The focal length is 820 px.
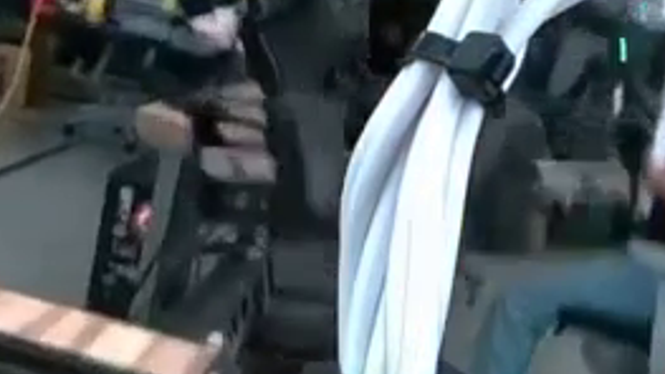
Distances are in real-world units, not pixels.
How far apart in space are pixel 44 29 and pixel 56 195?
1.17 meters

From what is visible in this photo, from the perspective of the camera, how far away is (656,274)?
2.13m

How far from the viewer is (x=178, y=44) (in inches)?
162.15

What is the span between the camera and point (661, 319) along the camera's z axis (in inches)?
83.33

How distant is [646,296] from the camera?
2.13 meters

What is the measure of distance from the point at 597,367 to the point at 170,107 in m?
1.31

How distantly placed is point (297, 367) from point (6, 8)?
4.24 meters

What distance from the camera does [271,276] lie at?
565mm

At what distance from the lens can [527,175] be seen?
0.31 meters

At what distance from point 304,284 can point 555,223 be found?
0.27m

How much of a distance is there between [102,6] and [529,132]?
4193 millimetres

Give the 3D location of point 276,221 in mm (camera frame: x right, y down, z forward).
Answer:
(-24, 15, 347)

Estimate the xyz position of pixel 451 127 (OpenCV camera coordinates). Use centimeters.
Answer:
(1.5, -0.7, 10.5)

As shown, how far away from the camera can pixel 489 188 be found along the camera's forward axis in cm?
30.5

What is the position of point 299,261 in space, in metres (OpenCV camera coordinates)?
(-0.023, 0.052, 0.561)

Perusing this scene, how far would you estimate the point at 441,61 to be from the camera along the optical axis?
0.11 metres

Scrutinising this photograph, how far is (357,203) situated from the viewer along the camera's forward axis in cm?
11.0
